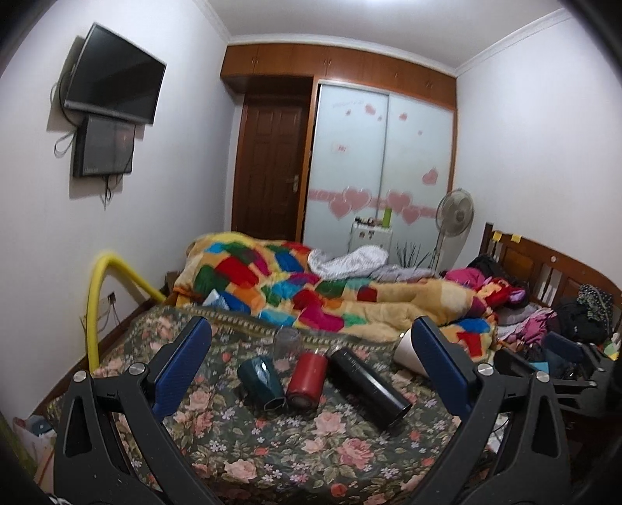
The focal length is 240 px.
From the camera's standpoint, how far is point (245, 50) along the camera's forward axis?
1.827m

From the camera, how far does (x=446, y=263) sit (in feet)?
7.282

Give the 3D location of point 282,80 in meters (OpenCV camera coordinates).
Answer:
(-0.303, -1.814, 2.065)

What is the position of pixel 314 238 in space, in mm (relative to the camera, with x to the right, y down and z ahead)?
(31, -121, 2408)

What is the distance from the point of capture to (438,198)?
2.224 meters

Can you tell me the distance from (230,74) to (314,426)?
2.819 m

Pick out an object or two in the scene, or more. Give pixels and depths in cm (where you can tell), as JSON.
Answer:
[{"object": "long black cup", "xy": [369, 387], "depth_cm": 36.7}, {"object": "floral bedspread", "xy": [272, 447], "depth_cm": 28.0}, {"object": "fan", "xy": [453, 218], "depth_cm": 175.0}, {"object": "teal cup", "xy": [259, 383], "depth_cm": 35.7}, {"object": "white cup", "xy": [406, 352], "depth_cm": 45.5}, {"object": "yellow tube", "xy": [93, 303]}]

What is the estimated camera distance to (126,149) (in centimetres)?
92.5

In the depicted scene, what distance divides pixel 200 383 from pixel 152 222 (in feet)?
4.742

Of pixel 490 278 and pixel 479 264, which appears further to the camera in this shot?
pixel 479 264

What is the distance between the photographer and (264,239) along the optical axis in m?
3.041

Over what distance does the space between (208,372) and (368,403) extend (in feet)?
1.107

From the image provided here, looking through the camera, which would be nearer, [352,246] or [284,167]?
[352,246]

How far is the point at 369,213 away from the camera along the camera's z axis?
2.313 metres

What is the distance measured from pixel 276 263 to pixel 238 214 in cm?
206.2

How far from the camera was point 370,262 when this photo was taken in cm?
117.5

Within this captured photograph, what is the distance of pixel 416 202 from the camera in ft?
7.379

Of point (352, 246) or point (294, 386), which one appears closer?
point (294, 386)
